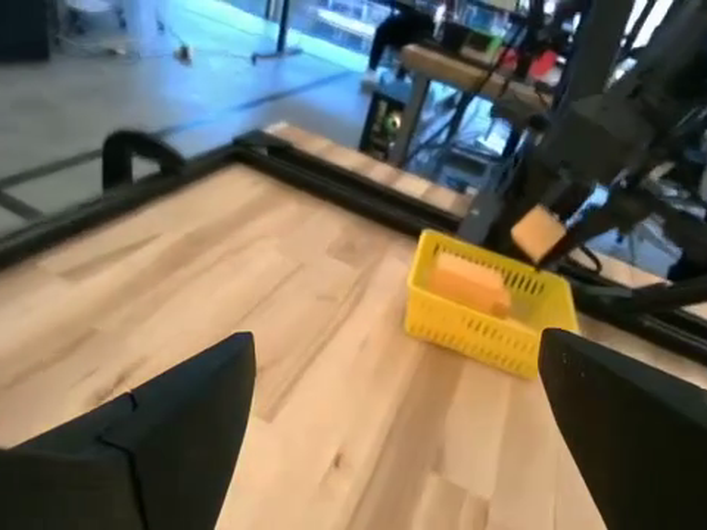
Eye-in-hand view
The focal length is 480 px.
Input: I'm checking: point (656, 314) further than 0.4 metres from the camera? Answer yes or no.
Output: yes
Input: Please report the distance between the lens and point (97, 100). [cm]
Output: 267.2 centimetres
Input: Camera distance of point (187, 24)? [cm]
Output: 423.5 centimetres
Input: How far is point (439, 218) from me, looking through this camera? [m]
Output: 0.612 metres
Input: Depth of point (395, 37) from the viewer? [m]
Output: 3.279 metres
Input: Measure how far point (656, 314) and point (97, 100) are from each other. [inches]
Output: 116.0 inches
